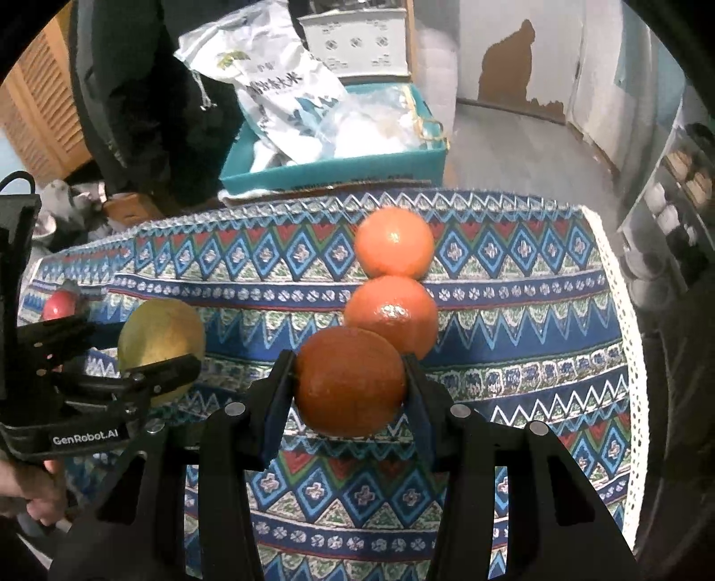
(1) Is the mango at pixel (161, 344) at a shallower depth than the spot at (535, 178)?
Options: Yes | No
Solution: Yes
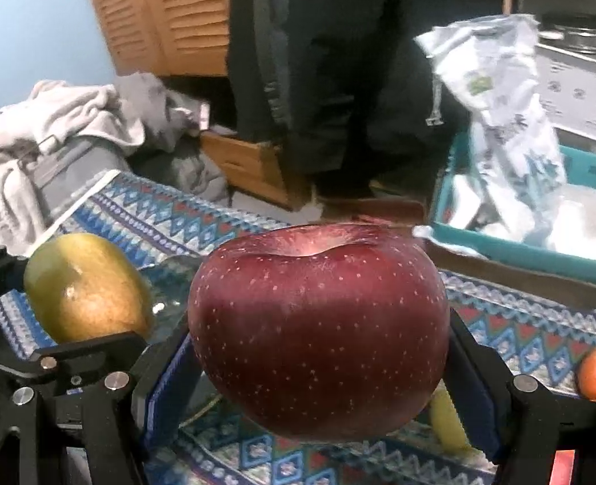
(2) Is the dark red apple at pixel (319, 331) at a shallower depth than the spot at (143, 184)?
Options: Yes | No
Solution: Yes
